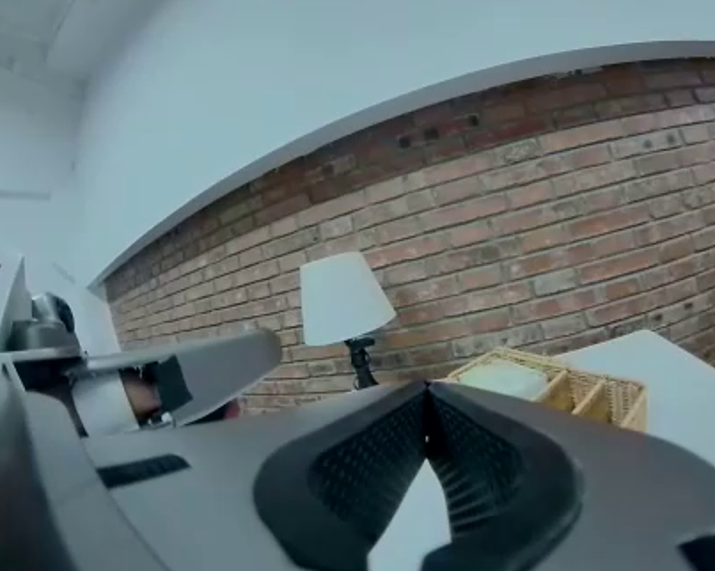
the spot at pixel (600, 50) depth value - 29.7 centimetres
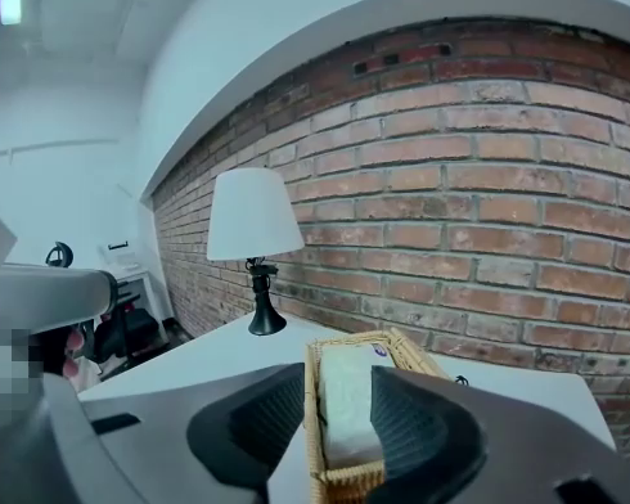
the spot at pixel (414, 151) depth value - 34.1 centimetres
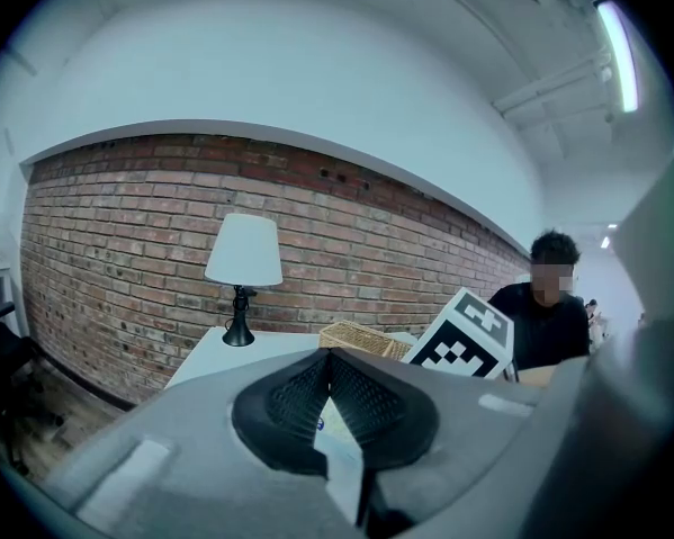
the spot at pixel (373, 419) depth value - 6.7 centimetres
